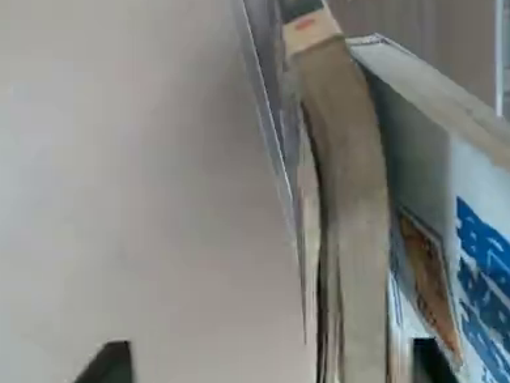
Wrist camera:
<question>Along the tool's up/down axis, how far is the book seen at (343, 284) from the gripper's pointing line in cm? Roughly is fine. Say it as you would aloud.</question>
<answer>up two centimetres</answer>
<question>Along the tool's up/down axis, how far is the long three-layer storage rack seen at (263, 22) from the gripper's pointing line in cm? Roughly is fine. Say it as you would aloud.</question>
<answer>up twelve centimetres</answer>
<question>left or right for the long three-layer storage rack seen at (263, 22)</question>
<answer>left</answer>
<question>What's the left-right separation from the fingertips to the book seen at (343, 284) in cm? Roughly is fine. Say it as you would aloud.</question>
<answer>right two centimetres</answer>
<question>What's the z-distance of the book seen at (343, 284) from the camera in cm? Roughly is fine. Say it as you would aloud.</question>
<answer>fifteen centimetres</answer>
<question>Please report the distance between the lens and the long three-layer storage rack seen at (263, 22). (in cm) Roughly is fine. Say it as you would aloud.</question>
<answer>thirty-one centimetres</answer>
